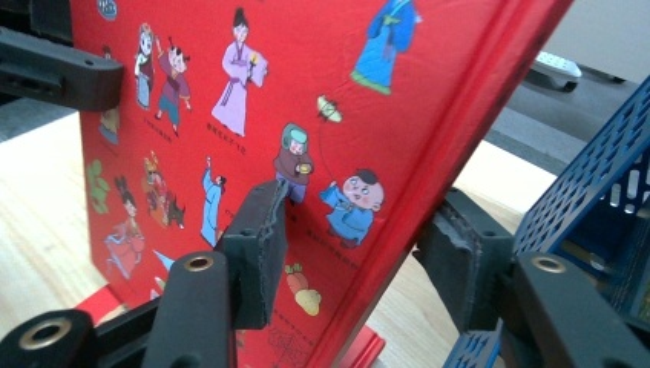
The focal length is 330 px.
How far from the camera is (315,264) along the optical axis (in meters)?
0.097

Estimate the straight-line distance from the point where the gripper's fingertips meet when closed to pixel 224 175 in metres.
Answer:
0.044

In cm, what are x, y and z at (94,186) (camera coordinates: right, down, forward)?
(-13.6, 0.1, 19.5)

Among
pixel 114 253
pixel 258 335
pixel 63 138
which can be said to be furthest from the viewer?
pixel 63 138

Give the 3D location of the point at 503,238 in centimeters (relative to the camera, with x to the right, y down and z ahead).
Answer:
(3.7, 1.1, 6.8)

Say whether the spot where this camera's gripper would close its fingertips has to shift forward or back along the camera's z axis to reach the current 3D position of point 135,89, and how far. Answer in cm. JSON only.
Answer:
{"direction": "forward", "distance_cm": 2.7}

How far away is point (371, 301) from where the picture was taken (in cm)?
9.1

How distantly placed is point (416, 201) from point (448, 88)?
0.025 m

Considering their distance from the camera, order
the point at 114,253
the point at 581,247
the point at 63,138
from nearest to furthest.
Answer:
the point at 114,253, the point at 581,247, the point at 63,138

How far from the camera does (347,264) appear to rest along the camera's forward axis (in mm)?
90

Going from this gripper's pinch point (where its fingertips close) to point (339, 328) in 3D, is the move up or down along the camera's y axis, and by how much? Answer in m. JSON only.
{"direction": "down", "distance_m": 0.037}

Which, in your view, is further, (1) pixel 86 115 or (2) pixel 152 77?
(1) pixel 86 115

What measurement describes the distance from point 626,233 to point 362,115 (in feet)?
1.091

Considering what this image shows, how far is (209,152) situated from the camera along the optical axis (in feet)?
0.380

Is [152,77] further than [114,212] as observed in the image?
No

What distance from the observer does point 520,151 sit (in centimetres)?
131.8

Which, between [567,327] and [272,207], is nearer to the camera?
[567,327]

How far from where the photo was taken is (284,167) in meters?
0.094

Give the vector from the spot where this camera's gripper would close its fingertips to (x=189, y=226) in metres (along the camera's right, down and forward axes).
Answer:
(-0.067, 0.012, 0.032)

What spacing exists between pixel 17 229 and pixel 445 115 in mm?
364

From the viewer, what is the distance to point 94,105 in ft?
0.444

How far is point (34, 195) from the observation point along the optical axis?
308mm

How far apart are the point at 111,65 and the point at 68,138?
0.978ft

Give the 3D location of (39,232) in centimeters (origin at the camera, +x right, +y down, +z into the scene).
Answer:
(-24.5, 4.2, 28.4)

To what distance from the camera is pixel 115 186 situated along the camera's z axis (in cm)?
17.8

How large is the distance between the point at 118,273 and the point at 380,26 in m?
0.227
